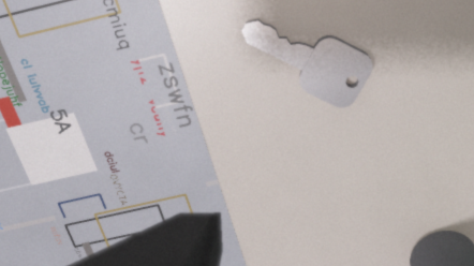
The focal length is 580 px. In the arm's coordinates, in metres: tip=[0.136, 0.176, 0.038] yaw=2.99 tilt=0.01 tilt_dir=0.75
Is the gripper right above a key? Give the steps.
Key: at (316, 62)
Where the gripper would land: (327, 69)
Offset right in the picture ~ -0.003 m
Offset up in the picture ~ 0.003 m
Picture right, in the arm's axes = (cos(yaw), sin(yaw)) = (cos(2.99), sin(2.99)) = (-0.989, 0.151)
Picture up, in the arm's axes = (-sin(yaw), cos(yaw)) = (-0.151, -0.989)
Move = offset right * picture right + offset up * picture up = -0.003 * (-0.989, 0.151) + 0.003 * (-0.151, -0.989) = (0.003, -0.003) m
Target = tip + move = (0.136, 0.176) + (0.003, -0.003) = (0.139, 0.173) m
Distance to move = sqrt(0.003**2 + (-0.003)**2) = 0.004 m
Lined up (within 0.02 m)? 0.004 < 0.02, so yes
